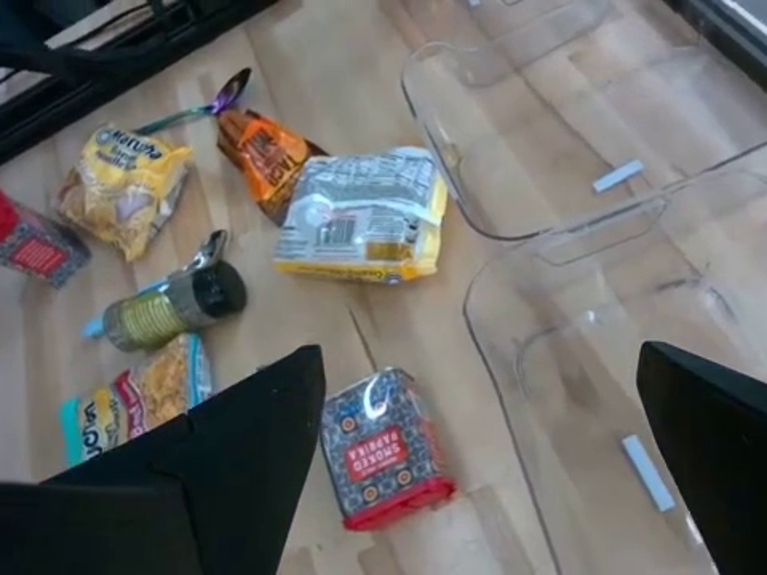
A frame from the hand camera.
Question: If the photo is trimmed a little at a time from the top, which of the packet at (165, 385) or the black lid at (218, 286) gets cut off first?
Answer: the black lid

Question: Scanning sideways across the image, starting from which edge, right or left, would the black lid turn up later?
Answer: right

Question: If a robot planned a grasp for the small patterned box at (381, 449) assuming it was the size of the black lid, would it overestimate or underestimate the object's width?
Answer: underestimate

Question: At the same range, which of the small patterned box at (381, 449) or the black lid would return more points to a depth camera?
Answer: the small patterned box

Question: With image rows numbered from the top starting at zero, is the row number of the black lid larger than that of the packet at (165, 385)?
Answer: no

